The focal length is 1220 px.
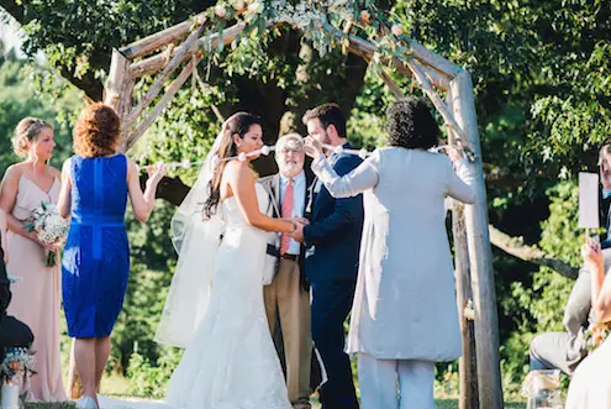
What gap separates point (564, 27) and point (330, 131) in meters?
5.56

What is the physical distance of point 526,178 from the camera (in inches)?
581

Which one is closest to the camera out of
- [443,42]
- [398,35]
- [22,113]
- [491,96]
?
[398,35]

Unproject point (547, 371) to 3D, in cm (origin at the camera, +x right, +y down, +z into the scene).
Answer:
(131, 90, 662)

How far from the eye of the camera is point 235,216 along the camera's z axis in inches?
320

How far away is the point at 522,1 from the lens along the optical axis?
45.1ft

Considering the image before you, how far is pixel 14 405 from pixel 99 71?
756 cm

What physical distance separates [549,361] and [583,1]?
6528mm

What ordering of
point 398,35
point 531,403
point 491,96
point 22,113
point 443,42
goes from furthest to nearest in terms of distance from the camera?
point 22,113 → point 491,96 → point 443,42 → point 398,35 → point 531,403

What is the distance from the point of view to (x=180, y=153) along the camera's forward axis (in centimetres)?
1599

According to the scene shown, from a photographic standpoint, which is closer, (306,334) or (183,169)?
(306,334)

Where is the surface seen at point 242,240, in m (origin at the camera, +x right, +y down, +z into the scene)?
(-0.42, 0.24, 8.11)

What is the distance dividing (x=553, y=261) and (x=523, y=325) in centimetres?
588

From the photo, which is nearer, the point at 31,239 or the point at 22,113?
the point at 31,239

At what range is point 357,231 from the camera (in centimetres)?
803

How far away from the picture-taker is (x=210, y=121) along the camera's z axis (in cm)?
1462

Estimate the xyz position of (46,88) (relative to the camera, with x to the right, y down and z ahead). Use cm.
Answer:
(-317, -142, 1489)

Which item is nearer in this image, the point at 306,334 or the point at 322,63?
the point at 306,334

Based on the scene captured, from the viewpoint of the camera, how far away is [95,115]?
7308 mm

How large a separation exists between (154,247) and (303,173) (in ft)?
68.8

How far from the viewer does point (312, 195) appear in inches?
331

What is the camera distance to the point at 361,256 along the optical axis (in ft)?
24.2

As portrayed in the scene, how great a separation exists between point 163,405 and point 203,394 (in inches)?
12.1
